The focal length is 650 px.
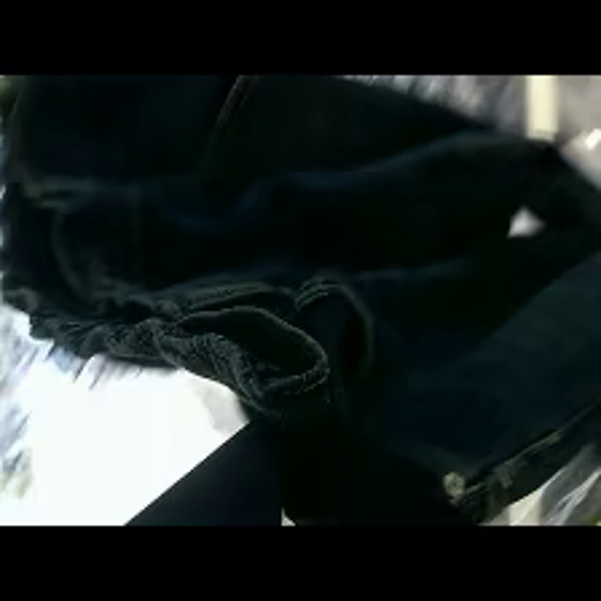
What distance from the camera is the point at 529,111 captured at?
0.552m

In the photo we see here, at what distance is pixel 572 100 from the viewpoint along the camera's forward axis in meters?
0.573

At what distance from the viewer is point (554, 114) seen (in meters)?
0.563

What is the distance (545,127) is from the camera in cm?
55.6

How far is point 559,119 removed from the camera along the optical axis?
56.5 centimetres
